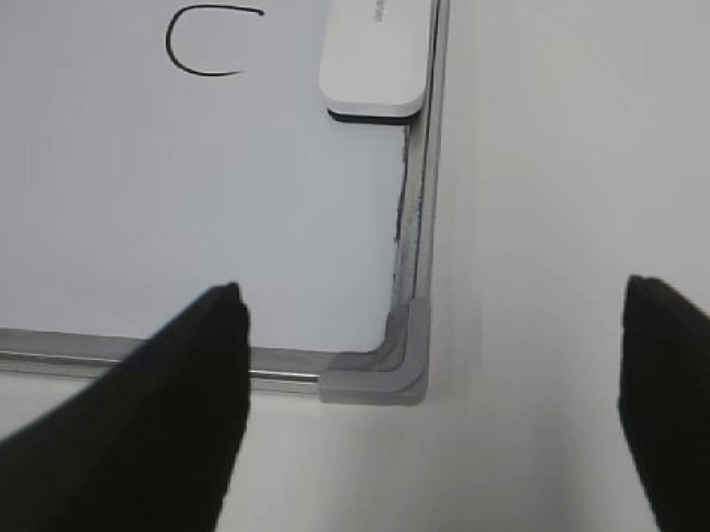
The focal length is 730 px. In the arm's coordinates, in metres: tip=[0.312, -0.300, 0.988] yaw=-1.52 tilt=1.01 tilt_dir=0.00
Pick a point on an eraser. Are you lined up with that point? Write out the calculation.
Eraser: pixel (378, 33)
Spot straight below the gripper: (390, 528)
Offset right in the picture ≈ -0.012 m
Offset up in the picture ≈ 0.263 m
Picture right, in the arm's axes = (cos(yaw), sin(yaw)) = (cos(-1.52), sin(-1.52)) = (0.051, -0.999)
Picture up, in the arm's axes = (-sin(yaw), cos(yaw)) = (0.999, 0.051)
Move = offset right × picture right + offset up × picture up = -0.012 × (0.051, -0.999) + 0.263 × (0.999, 0.051) = (0.262, 0.025) m
New position = tip + move = (0.312, -0.300) + (0.262, 0.025) = (0.574, -0.275) m
Distance to move = √(0.262² + 0.025²) = 0.263 m
Lined up (within 0.02 m)? 0.263 ≥ 0.02, so no
